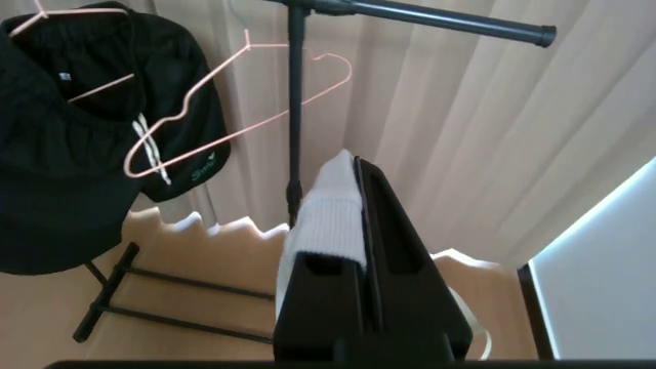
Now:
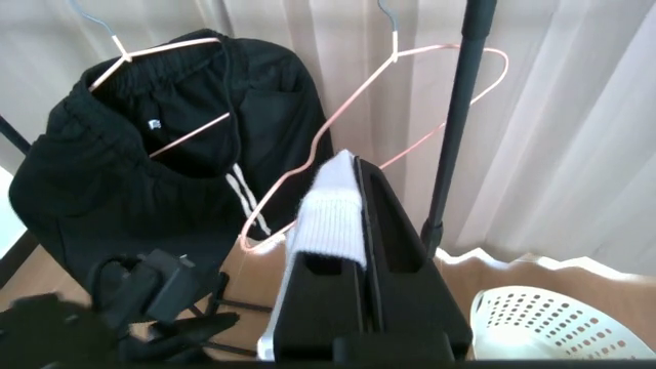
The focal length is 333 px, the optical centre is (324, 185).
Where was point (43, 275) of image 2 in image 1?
out of view
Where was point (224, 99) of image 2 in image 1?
[129, 62]
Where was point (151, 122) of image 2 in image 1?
[62, 74]
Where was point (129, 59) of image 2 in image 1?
[46, 16]
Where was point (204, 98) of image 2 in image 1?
[111, 60]
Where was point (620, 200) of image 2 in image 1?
[468, 197]
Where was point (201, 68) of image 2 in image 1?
[109, 33]
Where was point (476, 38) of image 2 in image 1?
[295, 41]
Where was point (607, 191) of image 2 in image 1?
[459, 188]
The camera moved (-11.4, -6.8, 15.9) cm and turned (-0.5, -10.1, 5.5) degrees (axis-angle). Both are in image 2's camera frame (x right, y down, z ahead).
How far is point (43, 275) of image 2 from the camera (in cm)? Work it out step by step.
Match in image 1: out of view, so can't triangulate
Estimated depth ≈ 142.5 cm
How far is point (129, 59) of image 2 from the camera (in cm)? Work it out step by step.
Match in image 1: (46, 16)
Lens distortion: small
Corrected for the turn = (46, 16) rotated by (0.5, 10.1, -5.5) degrees = (120, 54)
Parallax in x = 120 - 129 = -9 px, too small to triangulate
Estimated depth ≈ 42.2 cm
